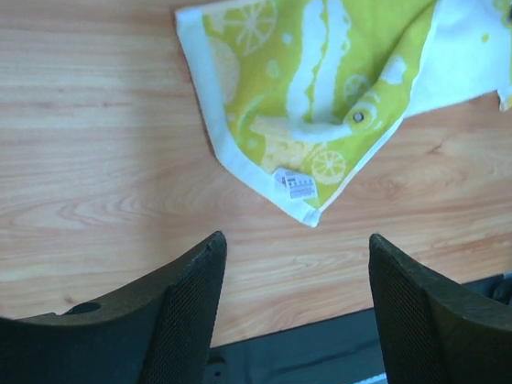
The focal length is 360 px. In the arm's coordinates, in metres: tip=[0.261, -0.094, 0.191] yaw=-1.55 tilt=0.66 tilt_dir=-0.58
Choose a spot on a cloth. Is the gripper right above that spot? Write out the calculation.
Cloth: pixel (310, 69)
Going straight down, the gripper lands at: (214, 152)
Offset right in the image ≈ 0.087 m
Offset up in the image ≈ 0.067 m
Image right, in the arm's axes = (cos(yaw), sin(yaw)) = (cos(-1.55), sin(-1.55)) = (0.021, -1.000)
Image up, in the arm's axes = (-sin(yaw), cos(yaw)) = (1.000, 0.021)
Move = offset right × image right + offset up × image up = 0.087 × (0.021, -1.000) + 0.067 × (1.000, 0.021) = (0.069, -0.086) m
Goal = tip + move = (0.261, -0.094) + (0.069, -0.086) = (0.330, -0.180) m
Length of the move = √(0.069² + (-0.086)²) = 0.110 m
Lined up (within 0.02 m)? 0.110 ≥ 0.02, so no
